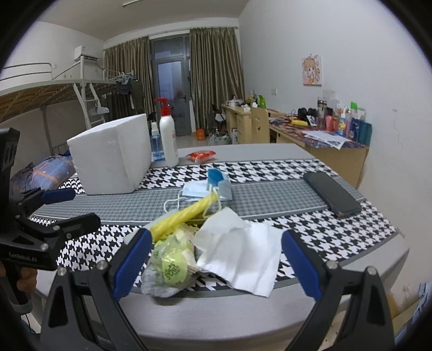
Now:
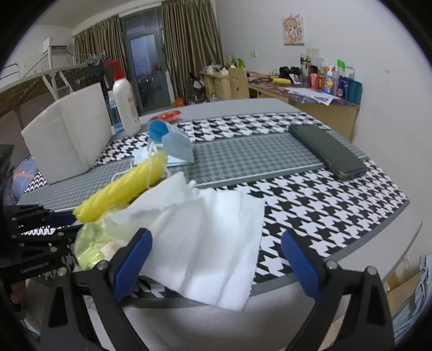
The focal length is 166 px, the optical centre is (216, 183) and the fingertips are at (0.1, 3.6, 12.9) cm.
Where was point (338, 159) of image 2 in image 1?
[339, 202]
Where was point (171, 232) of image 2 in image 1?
[223, 246]
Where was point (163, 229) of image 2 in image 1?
[218, 244]
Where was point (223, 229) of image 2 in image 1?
[256, 246]
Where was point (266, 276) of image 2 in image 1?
[283, 277]
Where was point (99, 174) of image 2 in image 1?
[146, 197]
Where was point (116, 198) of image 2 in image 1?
[184, 220]
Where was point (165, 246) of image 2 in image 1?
[220, 255]
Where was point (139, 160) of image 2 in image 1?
[188, 192]
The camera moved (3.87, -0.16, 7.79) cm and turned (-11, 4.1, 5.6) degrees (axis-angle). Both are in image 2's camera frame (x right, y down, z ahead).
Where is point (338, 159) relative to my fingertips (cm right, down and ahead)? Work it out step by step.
Same point in image 1: (339, 202)
Lens distortion: too large to triangulate
Depth ≈ 19.6 cm
Right of the camera ≈ 18.3 cm
Down from the camera ≈ -3.6 cm
Offset = (right, down, depth) - fingertips = (18.3, -3.6, 19.6) - (0.1, 3.6, 12.9) = (18.2, -7.2, 6.7) cm
Between the fingers? no
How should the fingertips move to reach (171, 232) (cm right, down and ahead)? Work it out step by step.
Same point in image 1: (223, 246)
Lens distortion: too large to triangulate
Depth ≈ 12.2 cm
Right of the camera ≈ -3.5 cm
Down from the camera ≈ 3.8 cm
Offset = (right, down, depth) - fingertips = (-3.5, 3.8, 12.2) - (0.1, 3.6, 12.9) = (-3.6, 0.2, -0.7) cm
Between the fingers? maybe
